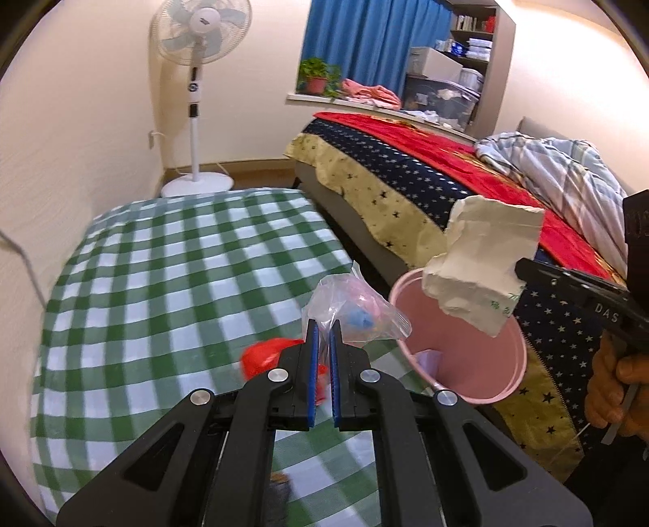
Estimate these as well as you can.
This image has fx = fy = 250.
Ranking the spot at pixel <346, 98> and the pink bin at <478, 356> by depth, the farther comes out as the spot at pixel <346, 98>.
Of the two, the spot at pixel <115, 189> and the spot at pixel <203, 101>, the farther is the spot at pixel <203, 101>.
The spot at pixel <189, 237> appears at a camera distance of 36 cm.
From the viewpoint of this photo, the spot at pixel <368, 63> is 170 cm away.
Seen from the camera, the spot at pixel <400, 245> lies at a depth of 57 cm.
